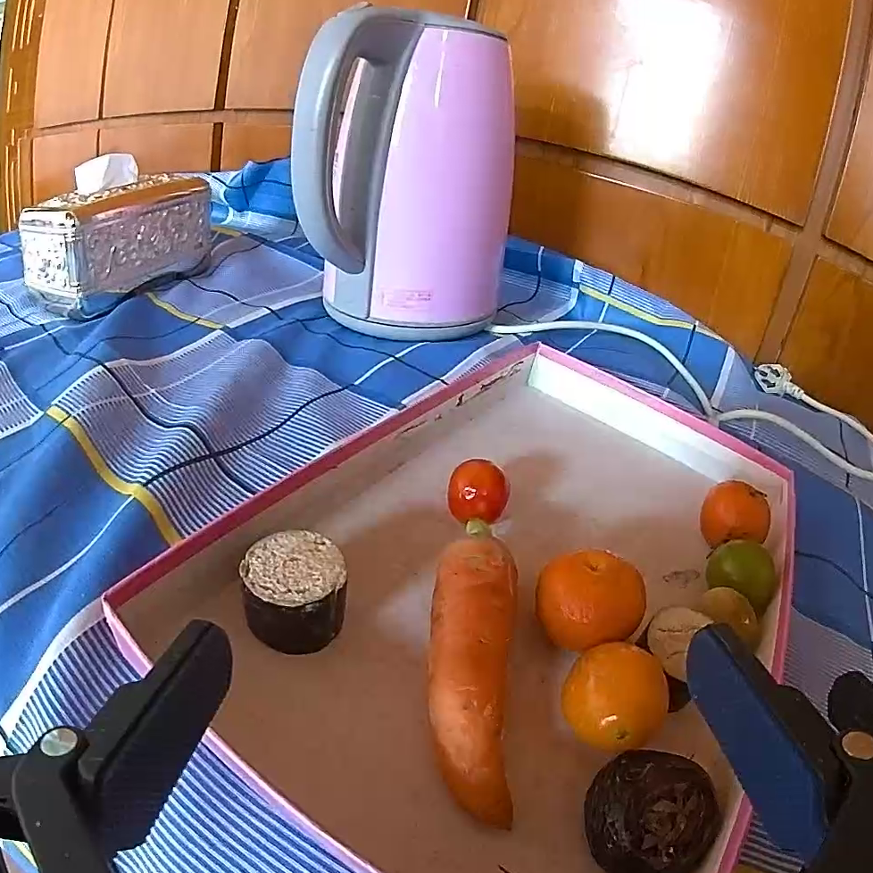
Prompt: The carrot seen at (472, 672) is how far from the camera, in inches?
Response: 6.1 inches

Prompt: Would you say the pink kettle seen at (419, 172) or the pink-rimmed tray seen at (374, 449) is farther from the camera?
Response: the pink kettle

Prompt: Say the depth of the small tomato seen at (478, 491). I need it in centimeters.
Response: 22.6 centimeters

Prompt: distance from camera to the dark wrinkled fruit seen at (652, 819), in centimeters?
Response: 11.9 centimeters

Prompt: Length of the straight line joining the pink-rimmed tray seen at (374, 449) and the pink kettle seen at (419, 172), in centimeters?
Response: 21.0 centimeters

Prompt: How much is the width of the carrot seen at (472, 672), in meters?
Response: 0.023 meters

